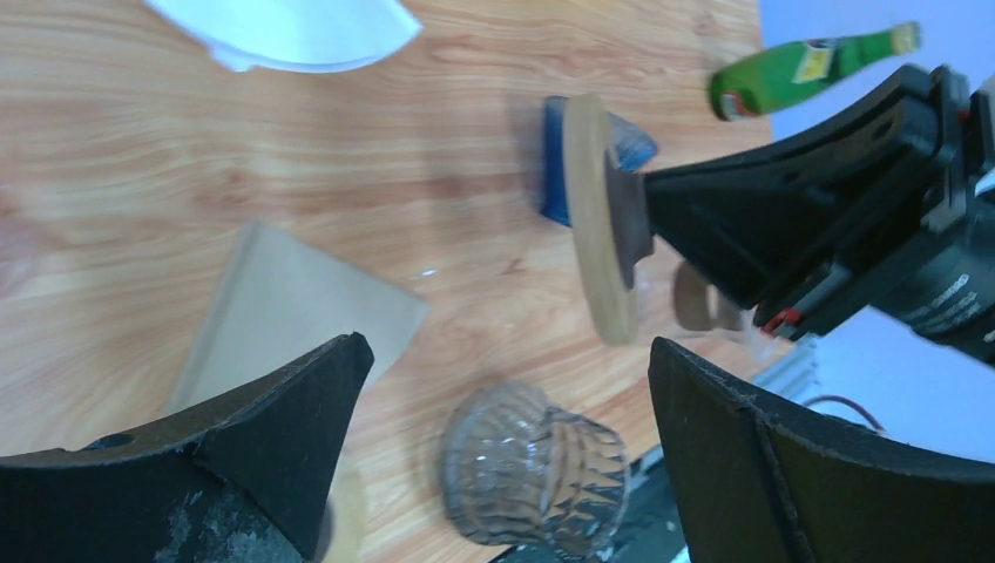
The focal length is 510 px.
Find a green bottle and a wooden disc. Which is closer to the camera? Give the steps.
Green bottle: at (782, 75), depth ≈ 51.9 cm
Wooden disc: at (589, 143), depth ≈ 20.8 cm
Compare the depths: 20.8 < 51.9
Closer to the camera: wooden disc
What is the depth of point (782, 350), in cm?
69.5
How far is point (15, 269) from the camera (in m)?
0.207
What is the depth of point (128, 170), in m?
0.232
